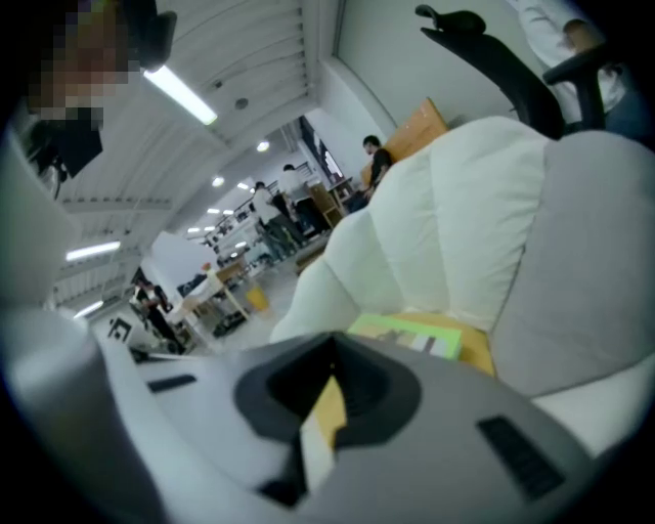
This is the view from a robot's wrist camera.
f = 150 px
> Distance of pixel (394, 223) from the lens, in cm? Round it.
33
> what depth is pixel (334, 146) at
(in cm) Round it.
291
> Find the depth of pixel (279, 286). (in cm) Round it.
231
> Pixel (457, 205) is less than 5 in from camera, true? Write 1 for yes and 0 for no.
0
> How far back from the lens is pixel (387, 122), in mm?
1325
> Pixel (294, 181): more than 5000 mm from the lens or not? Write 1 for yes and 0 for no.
0
